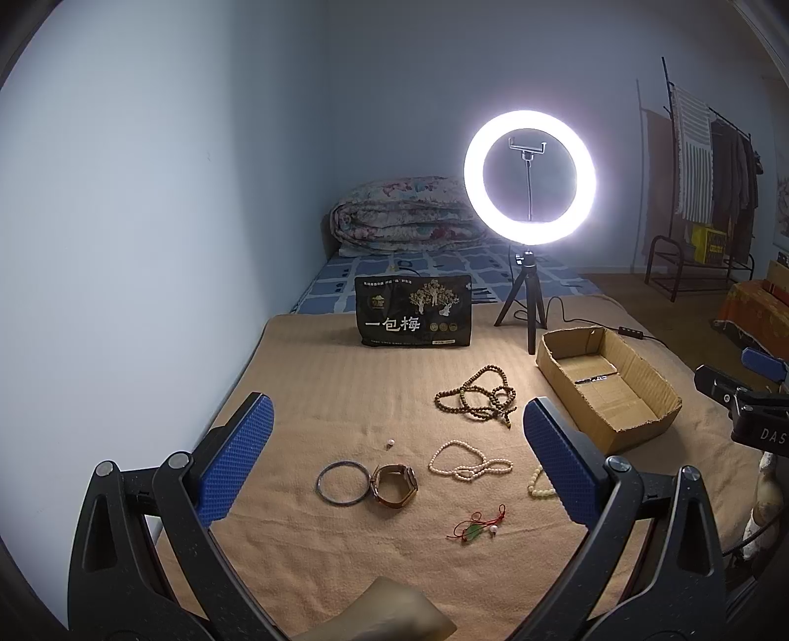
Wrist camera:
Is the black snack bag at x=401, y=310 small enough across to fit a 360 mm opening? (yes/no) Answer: Yes
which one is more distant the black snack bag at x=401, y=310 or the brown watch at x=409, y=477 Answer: black snack bag
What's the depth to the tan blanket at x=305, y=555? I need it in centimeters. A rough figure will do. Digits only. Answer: 24
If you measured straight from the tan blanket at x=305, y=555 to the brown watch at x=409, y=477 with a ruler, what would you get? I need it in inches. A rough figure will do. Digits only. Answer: 6
